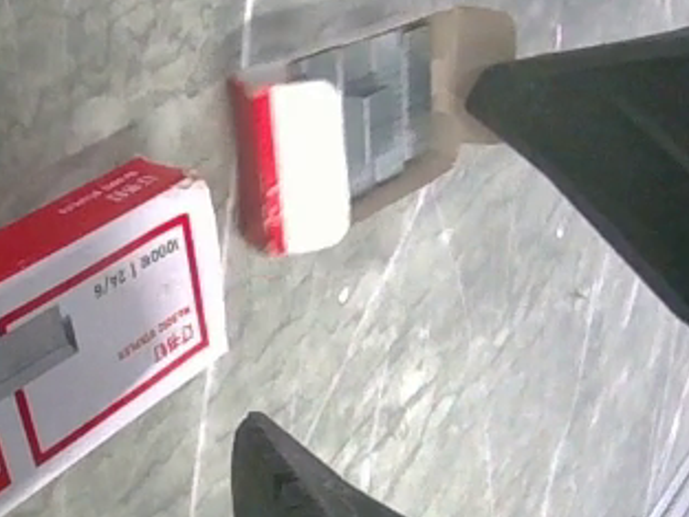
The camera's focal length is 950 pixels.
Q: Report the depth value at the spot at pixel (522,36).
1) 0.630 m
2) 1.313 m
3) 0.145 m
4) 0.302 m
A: 4) 0.302 m
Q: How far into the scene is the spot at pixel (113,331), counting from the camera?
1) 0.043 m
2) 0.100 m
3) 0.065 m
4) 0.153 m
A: 4) 0.153 m
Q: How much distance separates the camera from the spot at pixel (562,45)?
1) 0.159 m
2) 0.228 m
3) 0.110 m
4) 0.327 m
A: 4) 0.327 m
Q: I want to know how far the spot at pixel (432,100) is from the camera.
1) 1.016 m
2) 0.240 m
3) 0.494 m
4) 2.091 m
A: 2) 0.240 m
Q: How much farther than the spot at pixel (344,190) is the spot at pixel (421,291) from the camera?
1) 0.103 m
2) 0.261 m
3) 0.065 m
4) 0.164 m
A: 3) 0.065 m
